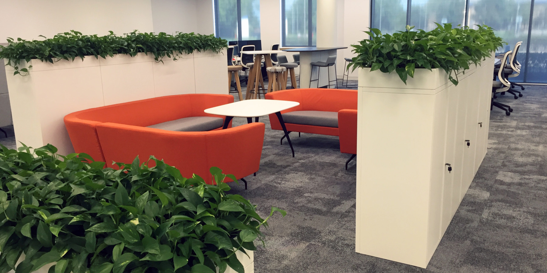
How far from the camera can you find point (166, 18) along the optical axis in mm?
13945

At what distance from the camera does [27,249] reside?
1079 mm

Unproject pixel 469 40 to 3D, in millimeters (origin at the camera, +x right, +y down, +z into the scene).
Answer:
(1276, -628, 2803)

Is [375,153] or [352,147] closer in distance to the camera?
[375,153]

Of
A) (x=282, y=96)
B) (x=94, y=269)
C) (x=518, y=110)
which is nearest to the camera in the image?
(x=94, y=269)

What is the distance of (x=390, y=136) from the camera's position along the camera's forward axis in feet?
7.84

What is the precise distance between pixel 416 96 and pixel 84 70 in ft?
10.8

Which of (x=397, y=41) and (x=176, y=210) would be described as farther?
(x=397, y=41)

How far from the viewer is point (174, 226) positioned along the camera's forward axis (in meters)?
1.04

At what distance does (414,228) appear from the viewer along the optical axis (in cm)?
244

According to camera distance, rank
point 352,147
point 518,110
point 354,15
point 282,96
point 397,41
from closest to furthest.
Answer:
point 397,41, point 352,147, point 282,96, point 518,110, point 354,15

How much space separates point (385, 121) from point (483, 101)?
2.20 metres

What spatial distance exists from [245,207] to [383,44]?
142 cm

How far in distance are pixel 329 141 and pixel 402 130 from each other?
3.25m

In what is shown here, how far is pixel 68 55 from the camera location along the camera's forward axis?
4.00m

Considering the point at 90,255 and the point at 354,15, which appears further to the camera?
the point at 354,15

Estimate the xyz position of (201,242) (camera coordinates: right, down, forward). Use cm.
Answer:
(-17, 25, 102)

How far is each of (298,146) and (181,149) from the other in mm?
2287

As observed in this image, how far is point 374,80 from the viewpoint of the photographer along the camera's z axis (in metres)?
2.35

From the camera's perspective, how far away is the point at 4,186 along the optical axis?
133 cm

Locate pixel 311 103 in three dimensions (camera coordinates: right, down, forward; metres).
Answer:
(0.50, -0.43, 5.61)

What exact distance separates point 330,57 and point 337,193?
18.7 ft

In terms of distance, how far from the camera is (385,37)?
2.27m
